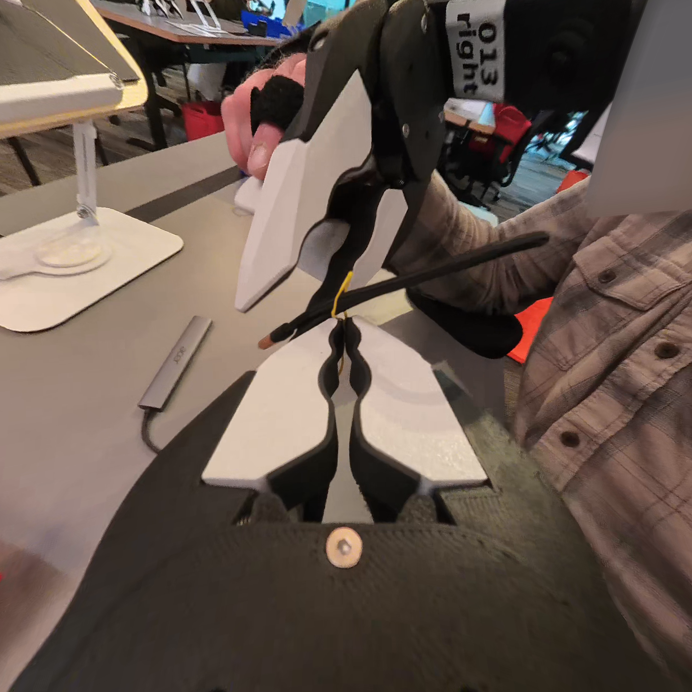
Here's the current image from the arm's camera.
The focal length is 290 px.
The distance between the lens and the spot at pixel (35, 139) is 79 inches.
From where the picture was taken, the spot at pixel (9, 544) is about 8 inches away.
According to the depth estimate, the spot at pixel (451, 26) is 5 inches from the camera.
